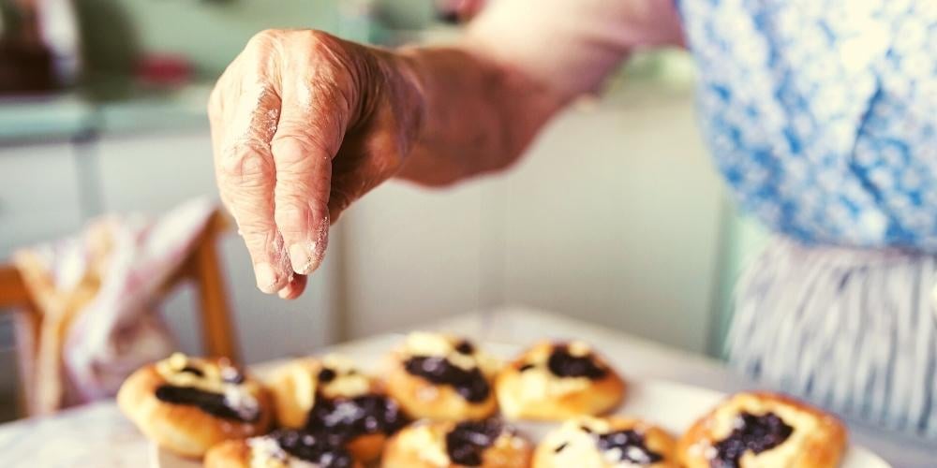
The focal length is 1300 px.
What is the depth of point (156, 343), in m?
0.95
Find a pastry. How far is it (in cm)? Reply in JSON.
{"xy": [194, 403], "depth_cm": 66.6}
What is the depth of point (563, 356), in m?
0.75
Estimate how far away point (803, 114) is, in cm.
69.9
